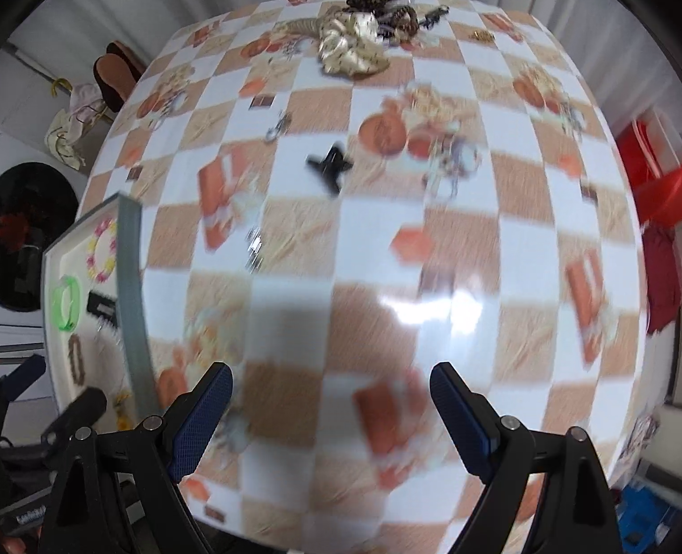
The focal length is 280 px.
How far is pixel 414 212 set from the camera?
20.1 centimetres

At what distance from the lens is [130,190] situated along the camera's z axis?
24.4 cm

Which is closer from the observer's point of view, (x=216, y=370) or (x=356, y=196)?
(x=216, y=370)

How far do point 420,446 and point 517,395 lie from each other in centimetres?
8.6

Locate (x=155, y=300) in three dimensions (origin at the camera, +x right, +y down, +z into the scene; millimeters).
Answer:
(-175, 20, 217)

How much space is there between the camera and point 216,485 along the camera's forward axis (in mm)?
181

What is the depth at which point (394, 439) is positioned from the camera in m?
0.18

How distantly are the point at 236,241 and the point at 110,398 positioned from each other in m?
0.23

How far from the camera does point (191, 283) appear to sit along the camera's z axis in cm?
21.4

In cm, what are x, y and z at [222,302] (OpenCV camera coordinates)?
(-9.6, 2.0, 20.8)

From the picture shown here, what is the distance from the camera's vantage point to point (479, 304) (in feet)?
0.61

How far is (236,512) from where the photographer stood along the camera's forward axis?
174mm

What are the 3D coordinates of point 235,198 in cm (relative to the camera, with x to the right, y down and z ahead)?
(-9.1, -7.0, 22.2)

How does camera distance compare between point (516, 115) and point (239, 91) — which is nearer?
point (516, 115)

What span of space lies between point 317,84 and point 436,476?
0.38 m

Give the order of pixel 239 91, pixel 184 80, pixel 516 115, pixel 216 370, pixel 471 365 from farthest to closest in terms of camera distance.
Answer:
pixel 184 80 > pixel 239 91 > pixel 516 115 > pixel 471 365 > pixel 216 370

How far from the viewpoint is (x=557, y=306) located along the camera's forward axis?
6.88 inches

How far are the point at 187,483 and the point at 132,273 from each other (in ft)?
0.71

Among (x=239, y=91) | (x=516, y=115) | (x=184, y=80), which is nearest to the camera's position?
(x=516, y=115)

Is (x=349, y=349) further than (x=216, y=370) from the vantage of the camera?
Yes

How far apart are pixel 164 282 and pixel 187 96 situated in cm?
25.0

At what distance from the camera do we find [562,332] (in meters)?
0.17

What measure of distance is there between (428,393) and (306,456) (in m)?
0.11
